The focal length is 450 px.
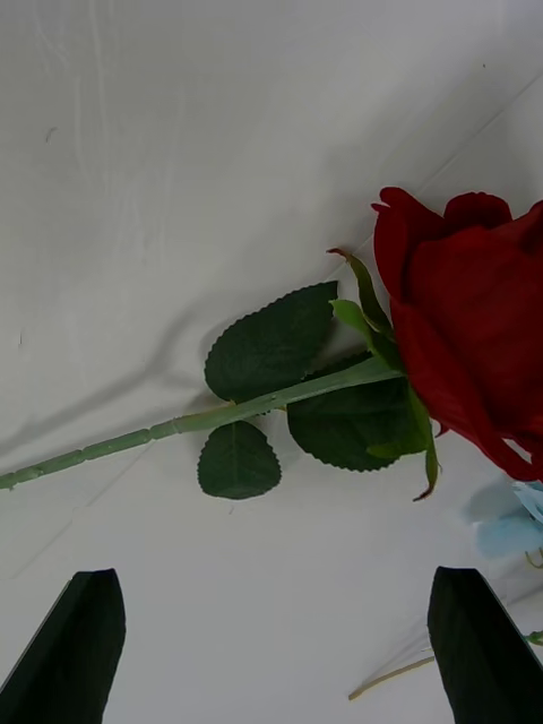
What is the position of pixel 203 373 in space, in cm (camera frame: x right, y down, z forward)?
(-2.4, 0.4, 16.9)

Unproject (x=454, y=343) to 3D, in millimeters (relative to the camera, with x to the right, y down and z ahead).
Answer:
(45, -5, 106)

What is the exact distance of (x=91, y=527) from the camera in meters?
0.21

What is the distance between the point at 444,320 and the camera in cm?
10.7

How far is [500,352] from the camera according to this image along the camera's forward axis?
0.10 meters

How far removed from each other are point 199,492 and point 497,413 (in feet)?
0.46

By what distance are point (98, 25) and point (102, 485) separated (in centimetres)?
16.7

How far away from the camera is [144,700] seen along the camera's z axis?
1.046 feet

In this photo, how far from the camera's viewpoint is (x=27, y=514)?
0.669 ft

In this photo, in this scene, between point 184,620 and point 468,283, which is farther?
point 184,620

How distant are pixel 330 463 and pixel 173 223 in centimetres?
9.8

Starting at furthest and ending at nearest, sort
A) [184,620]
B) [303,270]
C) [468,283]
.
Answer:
[184,620]
[303,270]
[468,283]

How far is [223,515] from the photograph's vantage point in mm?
214

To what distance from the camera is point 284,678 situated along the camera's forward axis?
315 mm

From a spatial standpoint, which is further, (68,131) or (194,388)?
(194,388)

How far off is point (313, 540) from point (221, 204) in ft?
0.57

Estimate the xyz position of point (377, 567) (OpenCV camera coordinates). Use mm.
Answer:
(63, 114, 248)

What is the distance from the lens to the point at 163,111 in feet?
0.40

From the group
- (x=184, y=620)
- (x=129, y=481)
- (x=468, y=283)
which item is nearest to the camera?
(x=468, y=283)

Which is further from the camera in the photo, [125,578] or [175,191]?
[125,578]

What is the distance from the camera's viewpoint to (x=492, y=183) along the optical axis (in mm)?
139

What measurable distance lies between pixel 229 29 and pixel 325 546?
22.3 centimetres

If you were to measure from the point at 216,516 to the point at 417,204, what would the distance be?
0.16 meters
